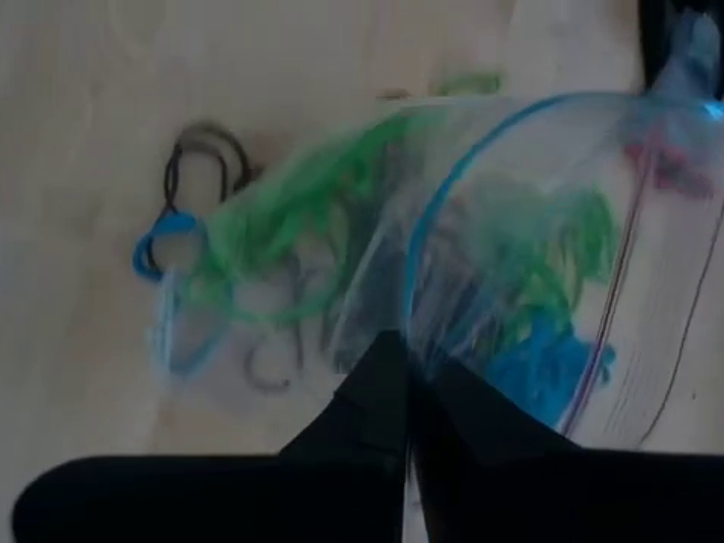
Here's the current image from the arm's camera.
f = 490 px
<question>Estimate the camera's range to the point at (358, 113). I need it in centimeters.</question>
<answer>Approximately 24.3 centimeters.</answer>
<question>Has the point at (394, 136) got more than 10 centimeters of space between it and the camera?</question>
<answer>Yep.</answer>
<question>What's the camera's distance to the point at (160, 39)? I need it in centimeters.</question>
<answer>Its depth is about 20.1 centimeters.</answer>
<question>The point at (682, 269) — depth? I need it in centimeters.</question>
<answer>Depth: 36.9 centimeters.</answer>
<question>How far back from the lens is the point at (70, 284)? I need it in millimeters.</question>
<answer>Maybe 187 millimeters.</answer>
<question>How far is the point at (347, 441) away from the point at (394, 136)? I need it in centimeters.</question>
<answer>Best guess: 20.4 centimeters.</answer>
